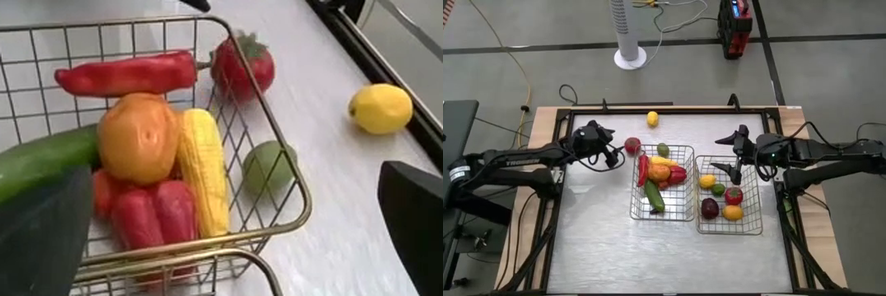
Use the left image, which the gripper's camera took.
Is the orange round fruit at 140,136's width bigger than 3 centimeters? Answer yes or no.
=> yes
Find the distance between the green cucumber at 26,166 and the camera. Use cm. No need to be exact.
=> 35 centimeters
